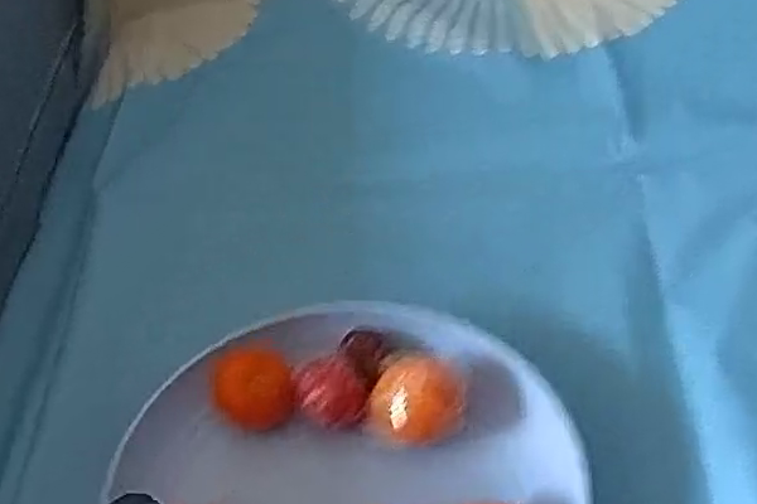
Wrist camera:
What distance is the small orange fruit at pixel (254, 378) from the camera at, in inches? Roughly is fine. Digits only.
16
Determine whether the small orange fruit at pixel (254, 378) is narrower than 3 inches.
Yes
